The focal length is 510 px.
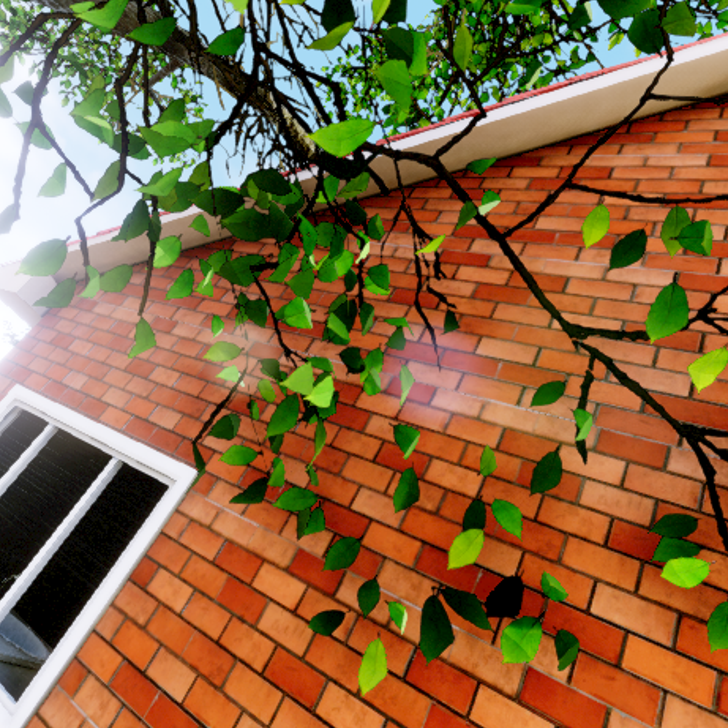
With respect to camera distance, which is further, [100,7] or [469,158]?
[469,158]

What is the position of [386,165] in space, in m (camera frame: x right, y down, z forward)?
(0.14, -1.43, 3.66)

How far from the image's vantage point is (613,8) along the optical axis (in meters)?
1.23

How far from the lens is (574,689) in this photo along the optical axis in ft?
5.67

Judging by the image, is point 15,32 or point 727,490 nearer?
point 727,490

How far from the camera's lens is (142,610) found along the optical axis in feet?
7.44

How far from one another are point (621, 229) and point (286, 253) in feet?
7.57

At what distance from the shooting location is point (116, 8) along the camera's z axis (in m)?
1.51

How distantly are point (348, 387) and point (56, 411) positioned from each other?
81.7 inches

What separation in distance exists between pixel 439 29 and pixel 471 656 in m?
10.2

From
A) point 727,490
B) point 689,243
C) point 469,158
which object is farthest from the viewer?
point 469,158

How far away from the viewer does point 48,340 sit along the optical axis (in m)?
3.89

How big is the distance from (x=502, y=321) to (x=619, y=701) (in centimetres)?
170

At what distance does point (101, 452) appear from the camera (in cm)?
320

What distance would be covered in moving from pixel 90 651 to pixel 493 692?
68.9 inches

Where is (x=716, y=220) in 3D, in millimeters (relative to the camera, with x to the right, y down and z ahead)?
(1830, -755, 2813)

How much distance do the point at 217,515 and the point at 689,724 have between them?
1.95 m

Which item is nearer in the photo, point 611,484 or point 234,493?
point 611,484

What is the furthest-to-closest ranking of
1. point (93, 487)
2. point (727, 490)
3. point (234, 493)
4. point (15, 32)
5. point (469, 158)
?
point (15, 32)
point (469, 158)
point (93, 487)
point (234, 493)
point (727, 490)

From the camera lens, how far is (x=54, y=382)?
3520mm

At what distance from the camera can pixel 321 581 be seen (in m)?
2.15

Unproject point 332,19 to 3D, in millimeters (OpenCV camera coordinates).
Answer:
(-101, -1044, 1529)

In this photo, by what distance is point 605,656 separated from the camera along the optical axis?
5.78ft
